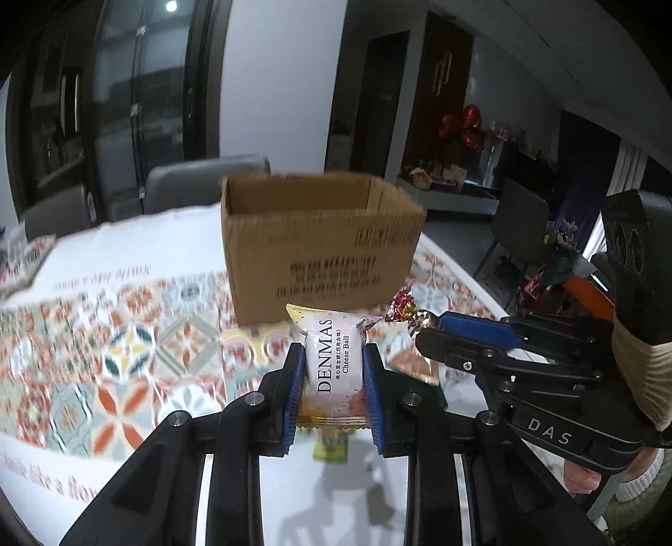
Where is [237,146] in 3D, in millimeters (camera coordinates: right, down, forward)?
(-503, -732, 1154)

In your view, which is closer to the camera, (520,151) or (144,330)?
(144,330)

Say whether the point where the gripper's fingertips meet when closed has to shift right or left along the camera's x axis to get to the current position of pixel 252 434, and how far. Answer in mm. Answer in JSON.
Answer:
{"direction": "left", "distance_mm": 24}

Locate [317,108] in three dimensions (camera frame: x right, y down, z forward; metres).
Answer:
(-0.085, -0.963, 1.161)

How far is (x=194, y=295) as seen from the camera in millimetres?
350

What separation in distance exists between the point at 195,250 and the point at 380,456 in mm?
453

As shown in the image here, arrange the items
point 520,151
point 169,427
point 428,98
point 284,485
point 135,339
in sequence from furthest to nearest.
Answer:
point 520,151 → point 428,98 → point 135,339 → point 284,485 → point 169,427

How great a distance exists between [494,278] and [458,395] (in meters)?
1.963

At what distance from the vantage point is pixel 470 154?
2351 millimetres

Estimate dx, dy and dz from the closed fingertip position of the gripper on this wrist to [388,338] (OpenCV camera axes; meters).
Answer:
(0.075, 0.035, 0.205)

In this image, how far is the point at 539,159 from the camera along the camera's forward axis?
2.509 meters

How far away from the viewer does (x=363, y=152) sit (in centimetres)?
311.7

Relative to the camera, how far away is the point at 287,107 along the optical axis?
1.107m

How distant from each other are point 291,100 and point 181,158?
689 millimetres

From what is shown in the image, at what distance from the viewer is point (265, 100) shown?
104.2cm

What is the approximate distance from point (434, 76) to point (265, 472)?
290.2 cm

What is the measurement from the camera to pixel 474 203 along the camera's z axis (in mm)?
2511

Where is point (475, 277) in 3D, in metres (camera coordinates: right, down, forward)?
(1.069, -0.063, 1.734)

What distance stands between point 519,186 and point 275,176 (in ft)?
4.560

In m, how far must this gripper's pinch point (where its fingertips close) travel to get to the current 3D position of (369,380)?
0.036

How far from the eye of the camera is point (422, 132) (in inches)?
85.90

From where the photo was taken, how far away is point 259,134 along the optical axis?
3.797 feet

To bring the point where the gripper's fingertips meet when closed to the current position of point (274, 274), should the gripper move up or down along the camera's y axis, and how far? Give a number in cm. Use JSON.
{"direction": "up", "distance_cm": 4.7}

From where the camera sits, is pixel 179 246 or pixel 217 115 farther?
pixel 217 115

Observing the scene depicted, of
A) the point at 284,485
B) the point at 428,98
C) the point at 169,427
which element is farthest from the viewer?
the point at 428,98

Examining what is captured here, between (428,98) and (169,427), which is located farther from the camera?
(428,98)

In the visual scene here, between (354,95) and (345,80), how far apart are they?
266mm
